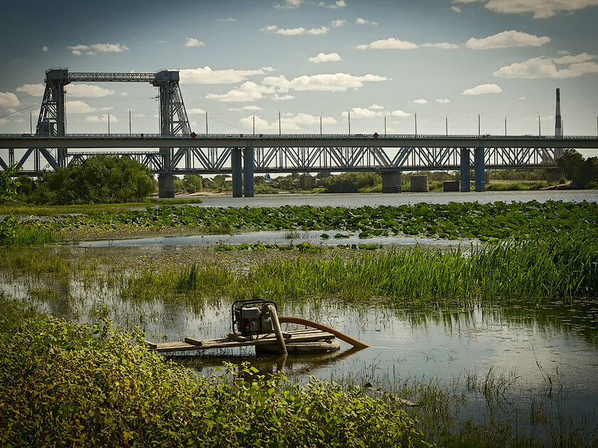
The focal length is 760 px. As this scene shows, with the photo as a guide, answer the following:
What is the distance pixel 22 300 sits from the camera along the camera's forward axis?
16.8 metres

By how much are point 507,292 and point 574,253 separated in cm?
175

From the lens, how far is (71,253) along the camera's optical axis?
1149 inches

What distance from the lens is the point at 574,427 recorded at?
28.0 ft

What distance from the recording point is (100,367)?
736cm

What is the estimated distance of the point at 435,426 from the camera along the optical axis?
27.9 ft

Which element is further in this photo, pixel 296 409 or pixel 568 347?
pixel 568 347

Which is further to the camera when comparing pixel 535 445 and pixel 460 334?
pixel 460 334

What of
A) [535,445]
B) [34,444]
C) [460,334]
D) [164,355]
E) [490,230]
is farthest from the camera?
[490,230]

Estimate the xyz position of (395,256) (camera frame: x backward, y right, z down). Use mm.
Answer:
(-19132, 2442, 826)

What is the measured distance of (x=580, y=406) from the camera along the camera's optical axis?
9.32 m

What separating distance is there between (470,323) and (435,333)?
1115 millimetres

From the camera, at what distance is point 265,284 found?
1756 centimetres

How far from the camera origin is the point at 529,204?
157 ft

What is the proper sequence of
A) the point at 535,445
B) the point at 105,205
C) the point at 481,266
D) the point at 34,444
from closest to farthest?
the point at 34,444 < the point at 535,445 < the point at 481,266 < the point at 105,205

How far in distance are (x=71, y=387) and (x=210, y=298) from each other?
10.5 meters

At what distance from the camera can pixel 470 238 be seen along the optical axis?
3128 centimetres

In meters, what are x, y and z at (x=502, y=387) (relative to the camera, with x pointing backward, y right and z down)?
(-10.16, 2.72, 2.18)

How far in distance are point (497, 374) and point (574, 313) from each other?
16.3ft

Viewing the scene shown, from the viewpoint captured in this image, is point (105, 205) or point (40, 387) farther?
point (105, 205)

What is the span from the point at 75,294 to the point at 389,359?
30.6ft

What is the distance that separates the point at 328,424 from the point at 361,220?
113 feet

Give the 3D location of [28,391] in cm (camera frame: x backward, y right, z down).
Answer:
(-698, -250, 155)
